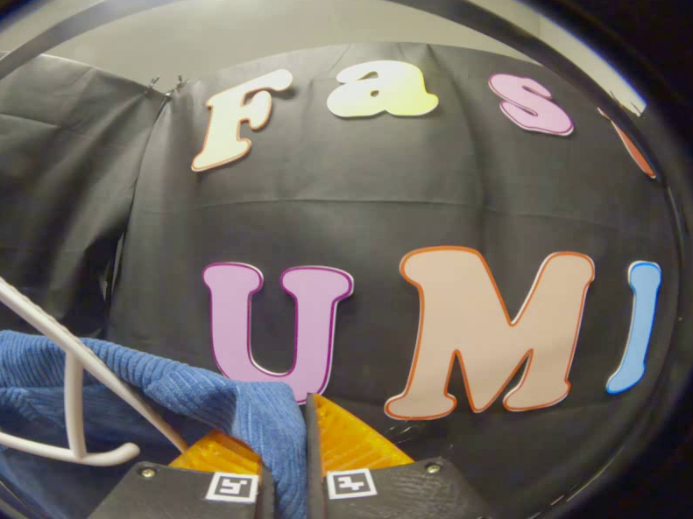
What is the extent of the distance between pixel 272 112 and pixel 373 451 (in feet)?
2.310

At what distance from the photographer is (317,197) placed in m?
0.480

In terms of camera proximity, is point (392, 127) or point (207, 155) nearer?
point (392, 127)

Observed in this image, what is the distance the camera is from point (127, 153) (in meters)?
0.598

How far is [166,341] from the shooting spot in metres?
0.480

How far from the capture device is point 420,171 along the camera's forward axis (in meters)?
0.451

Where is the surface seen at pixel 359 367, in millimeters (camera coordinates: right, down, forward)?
(26, 185, 399)

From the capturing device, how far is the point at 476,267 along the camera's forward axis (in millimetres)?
383

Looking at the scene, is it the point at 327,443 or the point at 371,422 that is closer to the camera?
the point at 327,443

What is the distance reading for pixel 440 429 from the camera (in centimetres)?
34.9

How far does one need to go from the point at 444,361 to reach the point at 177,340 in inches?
20.07

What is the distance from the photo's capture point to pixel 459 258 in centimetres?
38.9

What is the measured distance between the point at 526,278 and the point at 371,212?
0.282 metres

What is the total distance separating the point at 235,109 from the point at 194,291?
0.547 metres

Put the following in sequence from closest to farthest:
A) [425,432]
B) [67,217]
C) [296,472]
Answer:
1. [296,472]
2. [425,432]
3. [67,217]

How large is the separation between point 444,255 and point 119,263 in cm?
77.1

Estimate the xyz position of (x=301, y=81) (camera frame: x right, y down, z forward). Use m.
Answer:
(-0.081, -0.522, 0.573)

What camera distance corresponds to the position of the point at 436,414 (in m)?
0.357

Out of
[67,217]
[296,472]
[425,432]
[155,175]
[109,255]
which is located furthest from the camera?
[155,175]

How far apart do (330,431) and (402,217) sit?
1.276 feet

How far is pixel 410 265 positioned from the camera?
0.398 meters

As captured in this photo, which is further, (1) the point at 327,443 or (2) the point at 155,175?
(2) the point at 155,175

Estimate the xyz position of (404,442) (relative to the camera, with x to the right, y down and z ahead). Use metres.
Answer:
(0.114, 0.326, 0.354)
